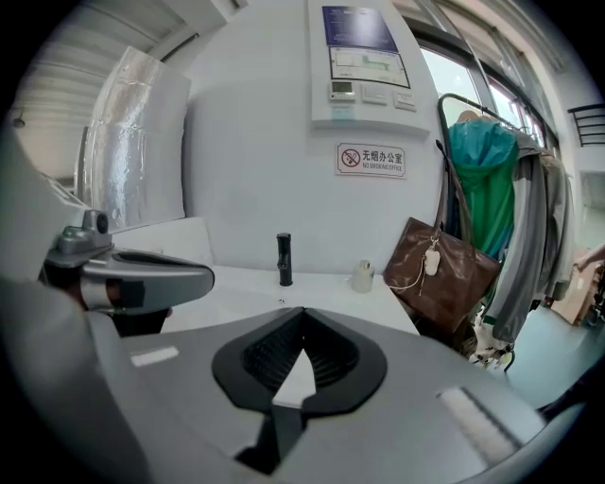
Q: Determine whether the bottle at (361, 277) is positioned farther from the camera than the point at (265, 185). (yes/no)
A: No
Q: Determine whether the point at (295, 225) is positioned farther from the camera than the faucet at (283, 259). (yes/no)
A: Yes
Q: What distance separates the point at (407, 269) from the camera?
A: Approx. 16.2 inches
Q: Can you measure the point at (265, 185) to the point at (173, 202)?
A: Approx. 15.0 inches
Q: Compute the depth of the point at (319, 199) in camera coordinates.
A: Approx. 18.9 inches
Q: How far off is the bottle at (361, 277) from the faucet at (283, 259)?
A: Approx. 9.7 inches
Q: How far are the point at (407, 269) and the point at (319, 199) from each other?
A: Approx. 15.1 inches
